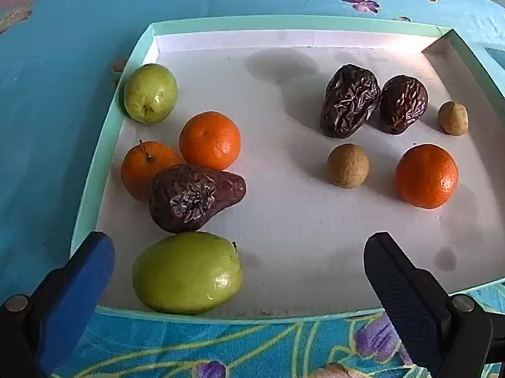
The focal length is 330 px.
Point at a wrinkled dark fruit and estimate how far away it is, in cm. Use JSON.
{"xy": [194, 198], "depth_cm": 14.9}
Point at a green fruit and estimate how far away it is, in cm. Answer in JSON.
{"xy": [186, 271], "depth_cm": 12.7}
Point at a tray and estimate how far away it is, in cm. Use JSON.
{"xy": [504, 110], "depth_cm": 19.2}
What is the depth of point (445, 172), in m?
0.155
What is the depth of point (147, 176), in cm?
16.9
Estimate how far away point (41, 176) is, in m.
0.203
